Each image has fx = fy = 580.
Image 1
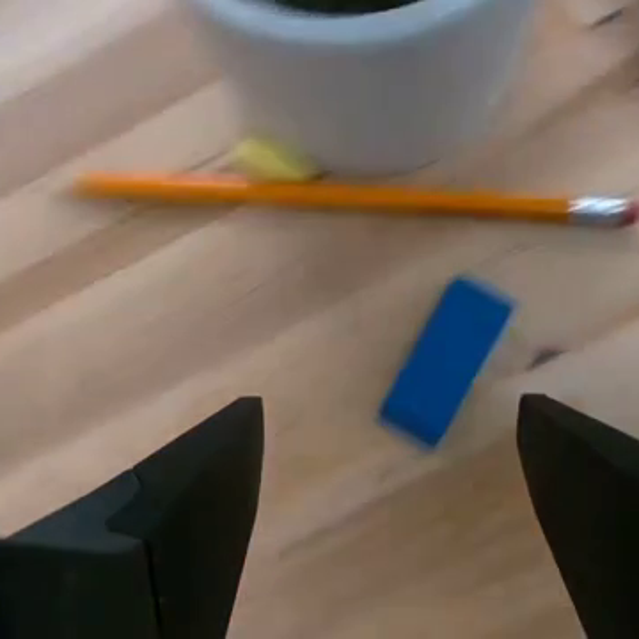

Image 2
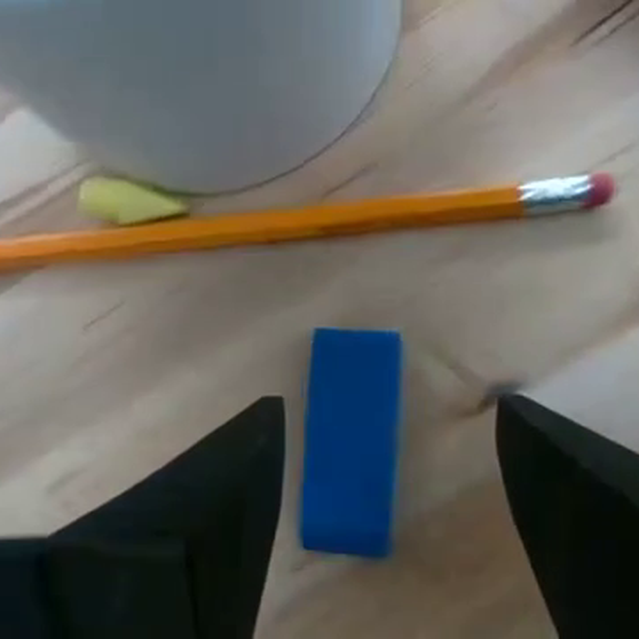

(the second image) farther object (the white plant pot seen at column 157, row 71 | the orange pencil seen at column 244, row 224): the orange pencil
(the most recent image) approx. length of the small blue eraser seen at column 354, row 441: 4.7 centimetres
